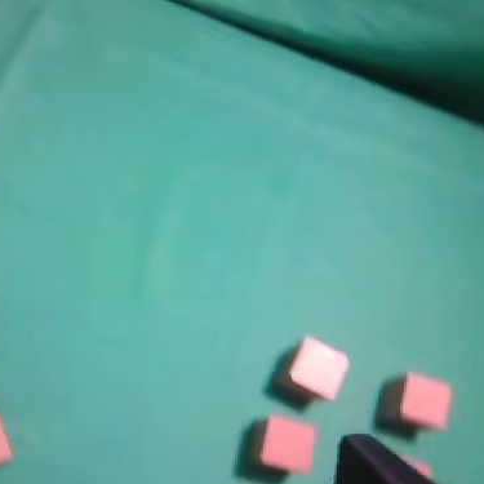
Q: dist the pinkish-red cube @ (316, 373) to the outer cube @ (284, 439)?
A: approximately 4.5 centimetres
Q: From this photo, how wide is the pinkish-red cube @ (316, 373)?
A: approximately 3.4 centimetres
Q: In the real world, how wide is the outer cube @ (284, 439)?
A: approximately 3.3 centimetres
